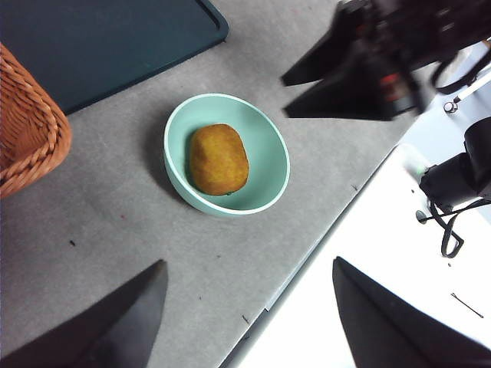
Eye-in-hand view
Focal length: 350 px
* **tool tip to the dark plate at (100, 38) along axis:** 11.1 in
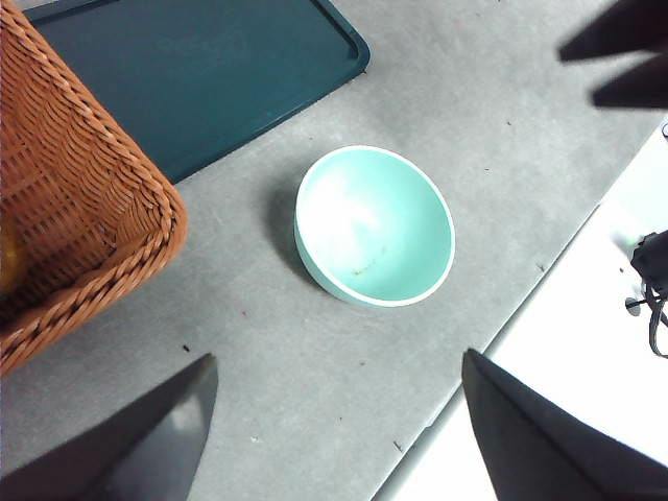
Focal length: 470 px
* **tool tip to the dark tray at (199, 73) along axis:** 11.7 in
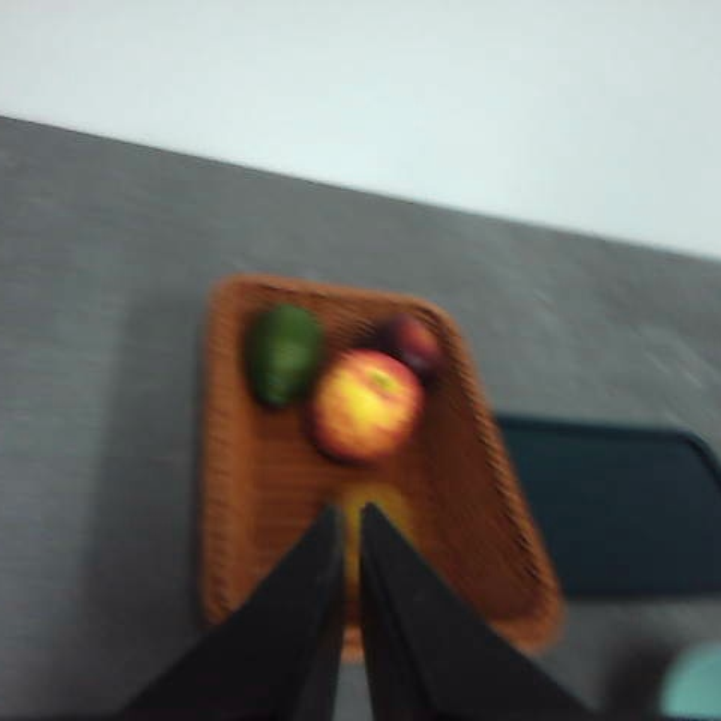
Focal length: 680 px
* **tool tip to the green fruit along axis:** 12.9 in
